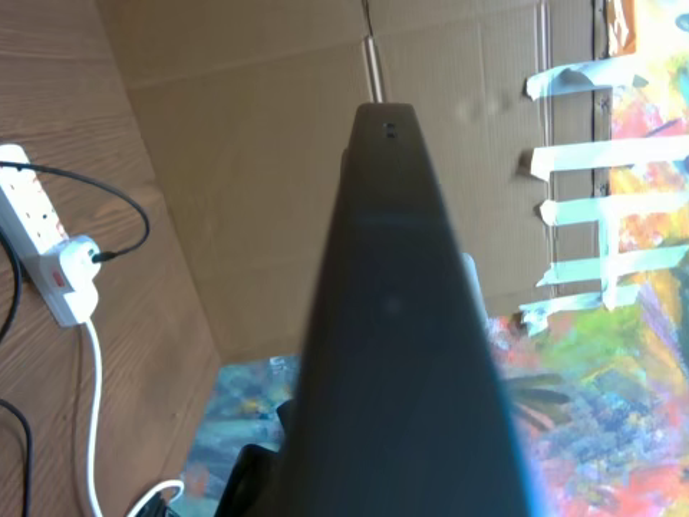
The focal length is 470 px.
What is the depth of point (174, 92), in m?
0.834
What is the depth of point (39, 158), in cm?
55.8
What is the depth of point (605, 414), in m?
1.159
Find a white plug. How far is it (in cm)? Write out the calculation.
Position in the image: (55, 256)
Edges: (7, 167), (92, 309)
Span in pixels = √((92 - 7)² + (309 - 167)²) = 165 px
True span ≈ 17.8 cm
Depth = focal length × true span / span in pixels = 470 × 17.8 / 165 = 50.7 cm
